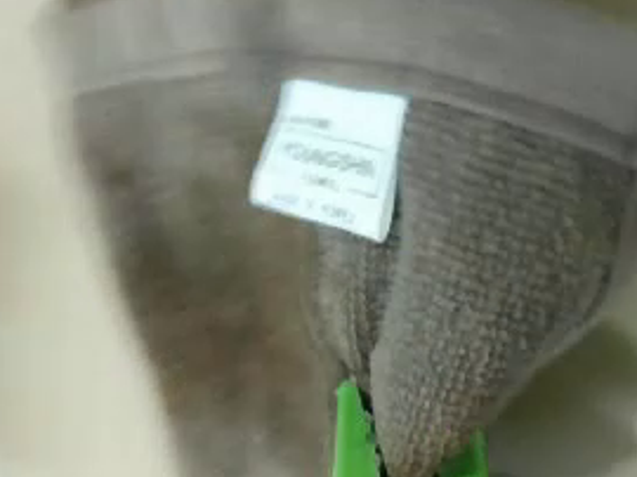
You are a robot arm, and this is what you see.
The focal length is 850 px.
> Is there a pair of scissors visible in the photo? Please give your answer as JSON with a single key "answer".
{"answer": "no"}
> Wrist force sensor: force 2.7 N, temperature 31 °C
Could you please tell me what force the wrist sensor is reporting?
The wrist sensor is reporting a force of 2.7 N.
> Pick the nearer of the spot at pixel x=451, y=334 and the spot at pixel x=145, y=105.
the spot at pixel x=451, y=334
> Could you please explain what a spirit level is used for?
A spirit level is used to check whether a surface is perfectly horizontal or vertical.
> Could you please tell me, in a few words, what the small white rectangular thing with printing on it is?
A fabric label
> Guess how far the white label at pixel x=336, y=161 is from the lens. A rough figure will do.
13 cm
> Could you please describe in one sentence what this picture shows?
A blurry close-up shows a greyish-brown textured cloth with a white tag, held by green gripper tips at the bottom of the view.
